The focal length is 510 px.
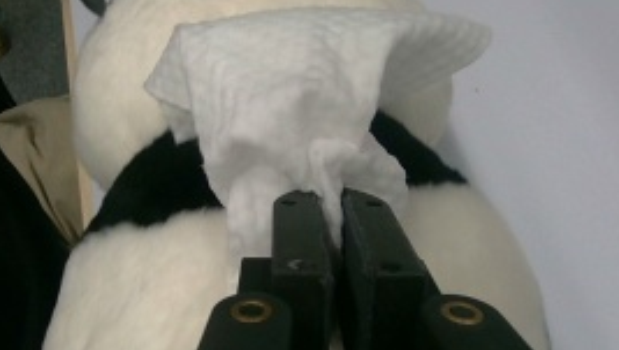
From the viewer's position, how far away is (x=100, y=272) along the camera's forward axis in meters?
0.131

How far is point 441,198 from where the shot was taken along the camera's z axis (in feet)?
0.467

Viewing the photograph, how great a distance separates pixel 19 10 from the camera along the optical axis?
47.31 inches

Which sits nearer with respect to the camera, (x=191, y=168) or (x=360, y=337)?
(x=360, y=337)

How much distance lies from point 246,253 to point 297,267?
3.9cm

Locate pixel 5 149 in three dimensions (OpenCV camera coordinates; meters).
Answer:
(-0.236, -0.020, 0.376)

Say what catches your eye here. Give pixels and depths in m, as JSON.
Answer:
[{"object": "wipe", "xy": [307, 89], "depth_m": 0.124}]

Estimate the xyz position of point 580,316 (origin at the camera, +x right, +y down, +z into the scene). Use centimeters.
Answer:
(11.5, 6.1, 22.0)

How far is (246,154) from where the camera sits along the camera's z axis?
0.122 m

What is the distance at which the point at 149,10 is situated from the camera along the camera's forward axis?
16.7 cm

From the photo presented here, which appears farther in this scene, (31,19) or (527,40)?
(31,19)

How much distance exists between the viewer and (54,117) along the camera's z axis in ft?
1.235

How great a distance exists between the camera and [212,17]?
0.526 feet

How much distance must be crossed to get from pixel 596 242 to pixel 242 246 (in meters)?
0.187

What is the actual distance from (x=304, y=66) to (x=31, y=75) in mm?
1193

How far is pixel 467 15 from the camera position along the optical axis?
0.292m

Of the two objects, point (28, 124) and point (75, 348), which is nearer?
point (75, 348)

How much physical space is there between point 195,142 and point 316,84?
0.154 ft
